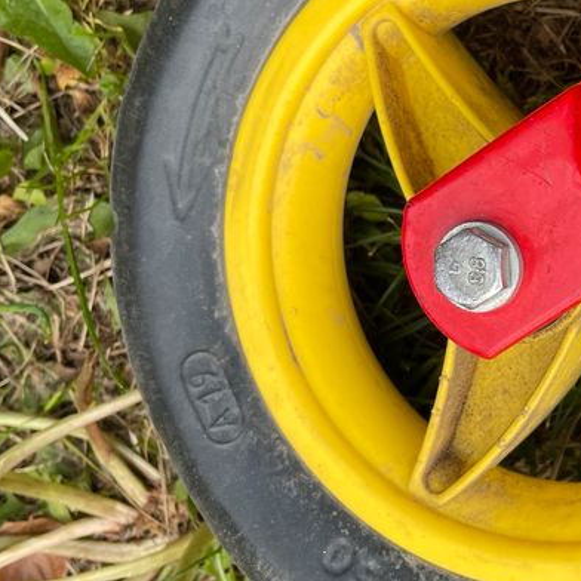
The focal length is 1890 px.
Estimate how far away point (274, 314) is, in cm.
41.1
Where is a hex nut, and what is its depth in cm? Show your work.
Location: (477, 266)
Edge pixels: (466, 221), (489, 309)
Apparent size = sqrt((489 - 466)^2 + (309 - 221)^2) = 91 px
Actual size: about 1.8 cm
Distance from the camera = focal length * actual size / apparent size = 1890 * 1.8 / 91 = 37.4 cm
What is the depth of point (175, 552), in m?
0.48
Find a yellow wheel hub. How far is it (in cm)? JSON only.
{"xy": [520, 389], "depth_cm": 41.4}
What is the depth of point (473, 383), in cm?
41.3
